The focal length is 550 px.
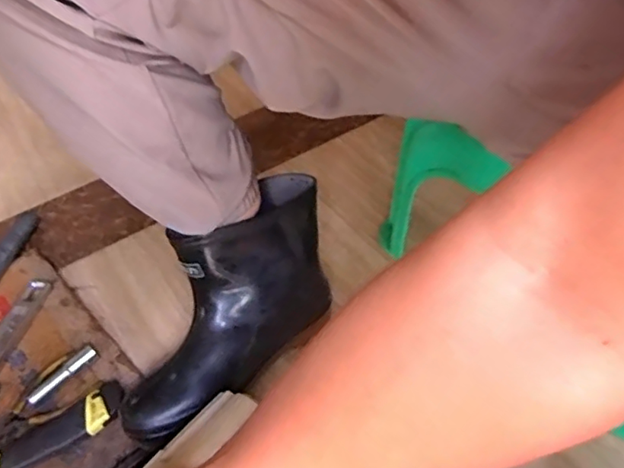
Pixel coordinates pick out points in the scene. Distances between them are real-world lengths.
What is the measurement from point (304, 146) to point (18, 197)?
441 mm

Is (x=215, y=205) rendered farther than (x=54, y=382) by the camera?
No

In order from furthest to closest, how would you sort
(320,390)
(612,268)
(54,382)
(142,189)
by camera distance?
(54,382), (142,189), (320,390), (612,268)

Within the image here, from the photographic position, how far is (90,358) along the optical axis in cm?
58.3

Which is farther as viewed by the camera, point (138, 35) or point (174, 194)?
point (174, 194)

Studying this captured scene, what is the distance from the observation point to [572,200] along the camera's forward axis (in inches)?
6.79

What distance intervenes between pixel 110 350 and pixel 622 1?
546 millimetres

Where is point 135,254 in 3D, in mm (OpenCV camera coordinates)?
(-230, 27, 708)

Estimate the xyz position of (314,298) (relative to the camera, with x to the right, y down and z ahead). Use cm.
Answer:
(0.2, 6.7, 56.9)

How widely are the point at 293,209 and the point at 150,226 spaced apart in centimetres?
30.5

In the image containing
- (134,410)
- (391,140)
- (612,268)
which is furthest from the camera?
(391,140)

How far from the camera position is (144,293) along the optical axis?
657 millimetres

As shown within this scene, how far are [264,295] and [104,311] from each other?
0.240 m

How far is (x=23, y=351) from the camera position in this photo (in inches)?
23.78

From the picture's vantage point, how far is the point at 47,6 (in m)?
0.306

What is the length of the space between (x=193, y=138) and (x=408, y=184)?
252 millimetres

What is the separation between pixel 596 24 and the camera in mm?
265

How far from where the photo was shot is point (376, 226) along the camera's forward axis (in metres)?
0.739

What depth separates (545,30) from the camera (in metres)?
0.278

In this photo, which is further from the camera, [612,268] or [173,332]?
[173,332]

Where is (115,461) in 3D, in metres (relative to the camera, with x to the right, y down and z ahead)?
(-0.187, 0.217, 0.513)

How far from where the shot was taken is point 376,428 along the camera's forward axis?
0.724 ft

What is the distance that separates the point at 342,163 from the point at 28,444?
52.9 cm
